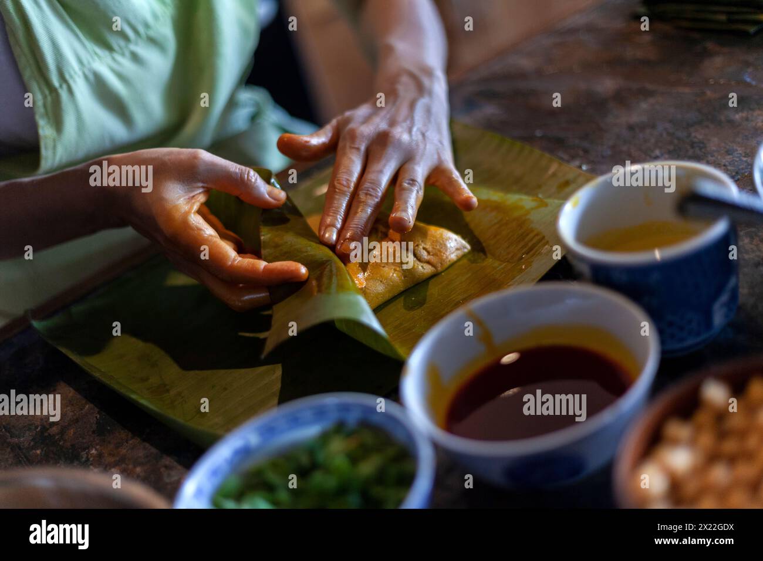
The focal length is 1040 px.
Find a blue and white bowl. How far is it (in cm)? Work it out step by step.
Pixel: (297, 431)
Edges: (192, 467), (424, 436)
Span in pixels = √((424 − 192)² + (467 − 436)²) = 234 px
Physical span ≈ 10.2 cm
Depth = focal length × physical span ÷ span in pixels = 1040 × 10.2 ÷ 234 = 45.3 cm
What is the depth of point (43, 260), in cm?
78.7
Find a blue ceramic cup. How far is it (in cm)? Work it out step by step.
Pixel: (662, 271)
Edges: (597, 179), (722, 327)
Span in pixels = √((722 − 597)² + (327 − 179)²) = 194 px
Physical span ≈ 9.0 cm
Depth = focal length × physical span ÷ span in pixels = 1040 × 9.0 ÷ 194 = 48.2 cm
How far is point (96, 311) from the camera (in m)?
0.74
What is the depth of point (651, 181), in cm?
52.6
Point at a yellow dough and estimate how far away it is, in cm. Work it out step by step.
Pixel: (412, 264)
Edges: (355, 283), (458, 236)
Span in pixels = √((458 − 355)² + (283 − 236)²) = 113 px
Physical span ≈ 7.3 cm
Depth = focal length × physical span ÷ span in pixels = 1040 × 7.3 ÷ 113 = 67.2 cm
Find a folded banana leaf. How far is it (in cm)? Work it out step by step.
Pixel: (300, 333)
Edges: (98, 378), (587, 180)
Span in pixels = √((587 − 98)² + (378 − 180)²) = 528 px
Physical span ≈ 33.2 cm
Depth = focal length × physical span ÷ span in pixels = 1040 × 33.2 ÷ 528 = 65.4 cm
